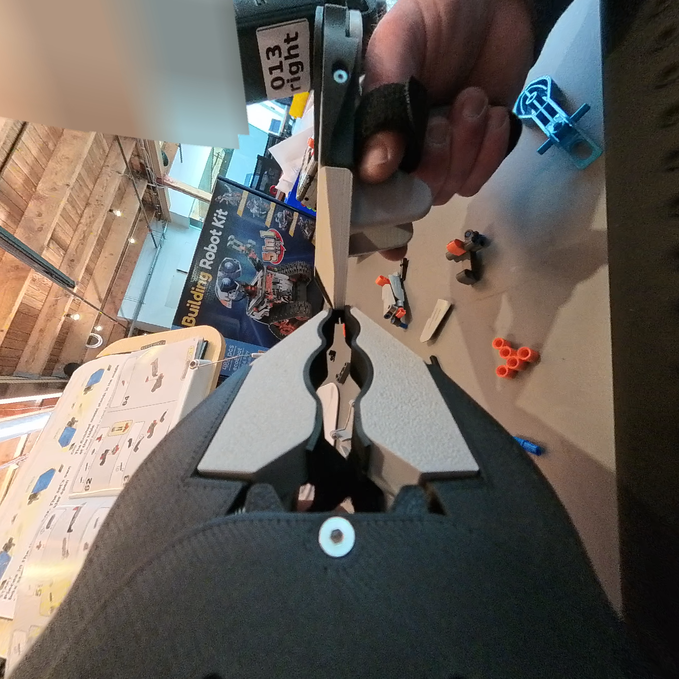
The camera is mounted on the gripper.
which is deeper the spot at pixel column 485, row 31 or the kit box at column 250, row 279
kit box at column 250, row 279
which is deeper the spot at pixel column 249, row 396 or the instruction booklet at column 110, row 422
instruction booklet at column 110, row 422
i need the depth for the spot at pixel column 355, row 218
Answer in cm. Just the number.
13.9
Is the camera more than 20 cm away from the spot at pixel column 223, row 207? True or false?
True.
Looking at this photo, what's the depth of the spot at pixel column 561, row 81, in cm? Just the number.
19.4
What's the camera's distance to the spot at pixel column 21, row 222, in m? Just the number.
3.489
